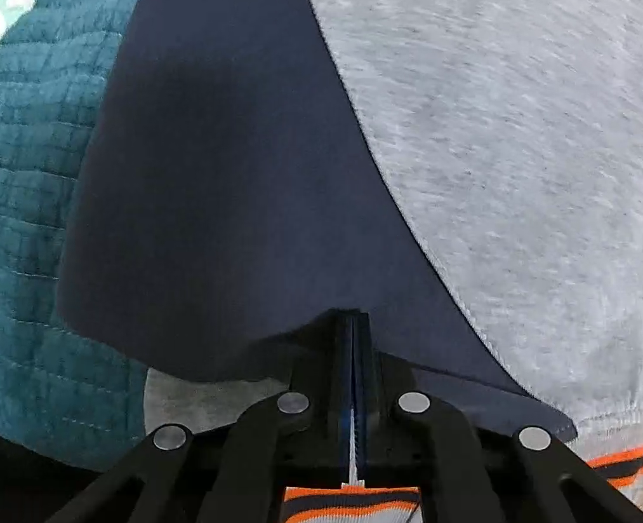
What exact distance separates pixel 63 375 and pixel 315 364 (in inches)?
4.15

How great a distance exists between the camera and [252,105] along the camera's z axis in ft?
0.381

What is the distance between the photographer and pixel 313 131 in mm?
120

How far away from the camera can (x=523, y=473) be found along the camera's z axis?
0.060 meters

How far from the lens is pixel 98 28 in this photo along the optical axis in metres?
0.120

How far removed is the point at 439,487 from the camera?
57 mm

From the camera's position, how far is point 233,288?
0.392ft

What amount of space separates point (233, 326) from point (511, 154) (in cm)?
11.5

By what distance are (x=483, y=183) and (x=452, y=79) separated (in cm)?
4.1

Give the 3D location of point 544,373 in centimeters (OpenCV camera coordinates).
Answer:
(8.9, 4.8, 13.5)

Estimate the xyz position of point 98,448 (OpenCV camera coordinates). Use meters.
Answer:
(-0.092, 0.078, 0.128)

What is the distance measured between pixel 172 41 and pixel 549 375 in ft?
0.628

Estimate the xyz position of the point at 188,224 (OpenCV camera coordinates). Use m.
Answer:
(-0.041, -0.011, 0.116)

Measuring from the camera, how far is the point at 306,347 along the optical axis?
4.86 inches

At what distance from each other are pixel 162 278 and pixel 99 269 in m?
0.023

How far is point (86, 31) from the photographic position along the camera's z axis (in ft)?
0.392

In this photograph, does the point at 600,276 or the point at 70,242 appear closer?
the point at 70,242

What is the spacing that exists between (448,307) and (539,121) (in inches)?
3.27

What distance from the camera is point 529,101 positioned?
0.130 meters
